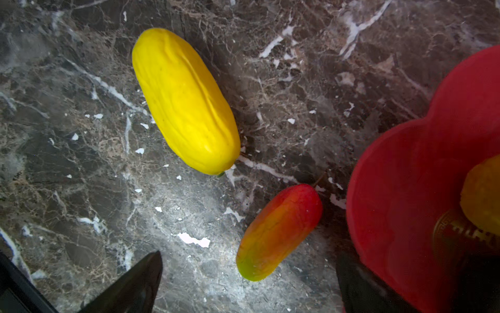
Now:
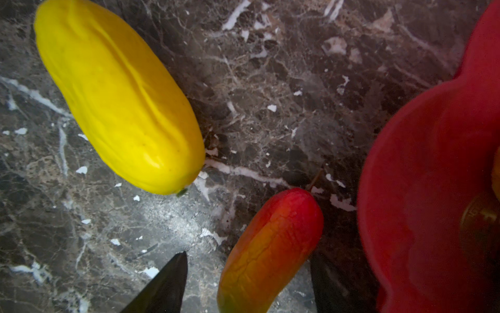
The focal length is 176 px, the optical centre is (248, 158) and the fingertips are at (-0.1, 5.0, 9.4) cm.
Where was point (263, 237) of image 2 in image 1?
[276, 215]
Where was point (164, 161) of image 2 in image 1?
[218, 150]
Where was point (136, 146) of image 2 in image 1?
[201, 137]
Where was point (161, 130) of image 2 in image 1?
[218, 129]
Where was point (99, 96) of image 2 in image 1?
[182, 101]
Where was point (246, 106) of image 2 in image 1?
[271, 117]
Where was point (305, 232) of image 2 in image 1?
[308, 214]
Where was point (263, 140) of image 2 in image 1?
[282, 145]
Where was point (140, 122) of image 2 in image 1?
[206, 121]
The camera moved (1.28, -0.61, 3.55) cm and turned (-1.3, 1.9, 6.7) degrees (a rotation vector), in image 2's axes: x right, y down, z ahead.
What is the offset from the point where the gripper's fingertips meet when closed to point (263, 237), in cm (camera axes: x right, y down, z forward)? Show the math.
Match in image 1: (276, 215)
Lens distortion: small
With the camera's turn undone = (276, 215) rotated by (1.3, -1.9, -6.7) degrees = (276, 207)
Parallax in y = 207 - 237 = -30 px
Pixels from centre = 207 - 158 = 49 px
Depth = (focal length * move down - pixels from centre * move ahead) / parallax = (176 * (-0.61) - 49 * 3.55) / (-30) = (-107.36 - 173.95) / (-30) = -281.31 / (-30) = 9.4 cm
Right of the camera ≈ 0.8 cm
Down from the camera ≈ 3.9 cm
Offset = (right, down, depth) - fingertips = (0.8, 3.9, 9.4) - (-0.1, 5.0, 9.4) = (0.9, -1.1, 0.0) cm
Is that point where the fingertips would close? maybe
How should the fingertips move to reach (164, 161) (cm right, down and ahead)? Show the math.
Match in image 1: (218, 150)
Lens distortion: small
With the camera's turn undone = (218, 150) rotated by (1.3, -1.9, -6.7) degrees = (211, 150)
Parallax in x = 211 - 164 = 47 px
Pixels from centre = 211 - 248 = -37 px
Depth = (focal length * move right - pixels from centre * move ahead) / parallax = (176 * 1.28 - (-37) * 3.55) / 47 = (225.28 - (-131.35)) / 47 = 356.63 / 47 = 7.6 cm
Right of the camera = (x - centre x) * depth / focal length = (164 - 248) * 7.6 / 176 = -3.6 cm
Down from the camera = (y - centre y) * depth / focal length = (161 - 158) * 7.6 / 176 = 0.1 cm
Offset = (right, down, depth) - fingertips = (-3.6, 0.1, 7.6) - (-0.1, 5.0, 9.4) = (-3.5, -4.9, -1.8) cm
Is that point where the fingertips would close? no
